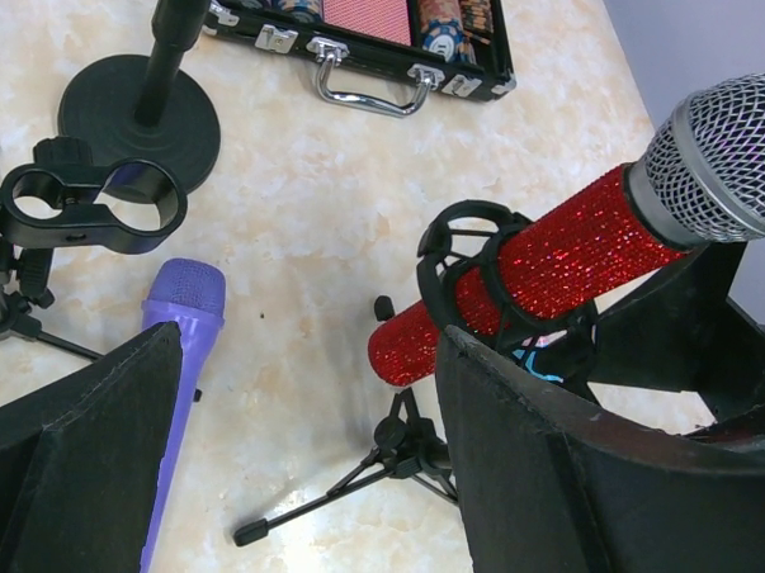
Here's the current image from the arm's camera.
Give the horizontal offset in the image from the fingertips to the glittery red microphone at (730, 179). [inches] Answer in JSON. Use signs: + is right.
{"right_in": 5.1}
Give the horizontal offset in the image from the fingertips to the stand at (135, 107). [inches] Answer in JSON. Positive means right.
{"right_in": -4.5}
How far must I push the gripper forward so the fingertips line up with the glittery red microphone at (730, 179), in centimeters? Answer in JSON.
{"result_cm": 4.5}
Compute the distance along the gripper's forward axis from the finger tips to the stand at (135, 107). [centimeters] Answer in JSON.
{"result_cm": 24.4}
